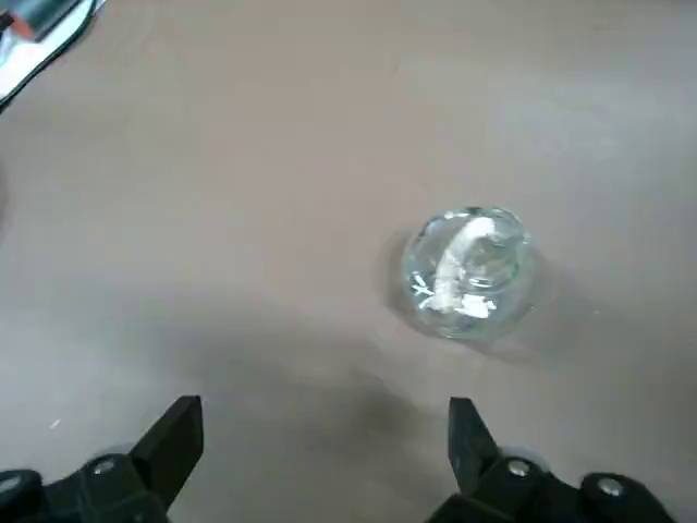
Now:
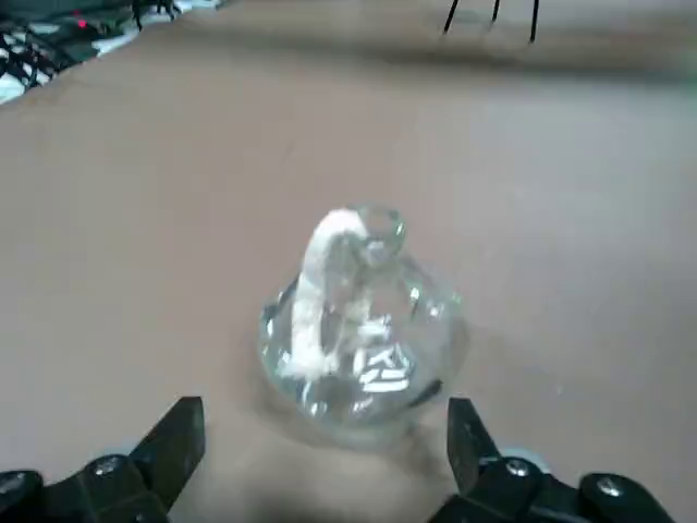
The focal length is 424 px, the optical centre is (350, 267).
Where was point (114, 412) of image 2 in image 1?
[297, 298]
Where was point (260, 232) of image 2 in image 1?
[382, 157]
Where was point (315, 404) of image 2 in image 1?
[440, 321]
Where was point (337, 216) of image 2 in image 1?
[479, 221]
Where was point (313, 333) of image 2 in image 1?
[449, 286]
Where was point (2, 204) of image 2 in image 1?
[169, 109]
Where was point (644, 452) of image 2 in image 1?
[639, 364]
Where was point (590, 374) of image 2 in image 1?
[621, 308]
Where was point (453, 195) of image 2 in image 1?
[550, 130]
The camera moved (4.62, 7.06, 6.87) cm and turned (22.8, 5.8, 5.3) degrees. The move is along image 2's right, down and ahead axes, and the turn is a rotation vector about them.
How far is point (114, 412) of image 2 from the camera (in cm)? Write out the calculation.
In image 1: (297, 298)
Lens distortion: small
Without the rotation = (297, 298) rotated by (-22.8, -5.8, -5.3) degrees = (255, 493)
Shift in x = 255 - 114 = 141 px
Pixels from centre = 255 - 350 = -95 px
Depth = (focal length · move right - pixels from centre · move ahead) / shift = (424 · 4.62 - (-95) · 6.87) / 141 = (1958.88 - (-652.65)) / 141 = 2611.53 / 141 = 18.5 cm
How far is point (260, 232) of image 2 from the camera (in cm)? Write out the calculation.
In image 1: (382, 157)
Lens distortion: small
Without the rotation = (382, 157) rotated by (-22.8, -5.8, -5.3) degrees = (336, 328)
Shift in y = 328 - 232 = 96 px
Pixels from centre = 328 - 267 = 61 px
Depth = (focal length · move down - pixels from centre · move ahead) / shift = (424 · 7.06 - 61 · 6.87) / 96 = (2993.44 - 419.07) / 96 = 2574.37 / 96 = 26.8 cm
